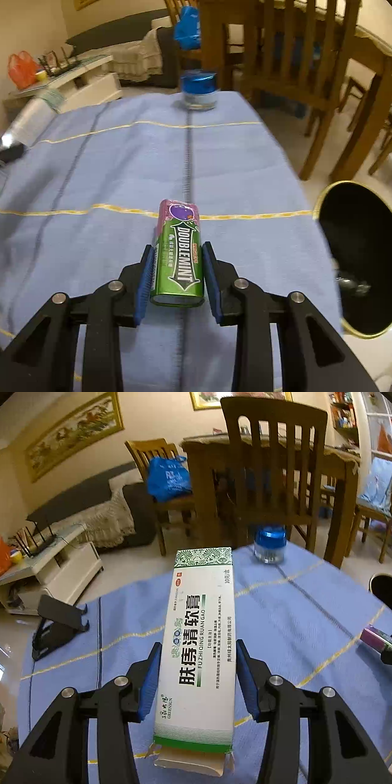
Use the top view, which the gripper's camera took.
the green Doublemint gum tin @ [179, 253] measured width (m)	0.028
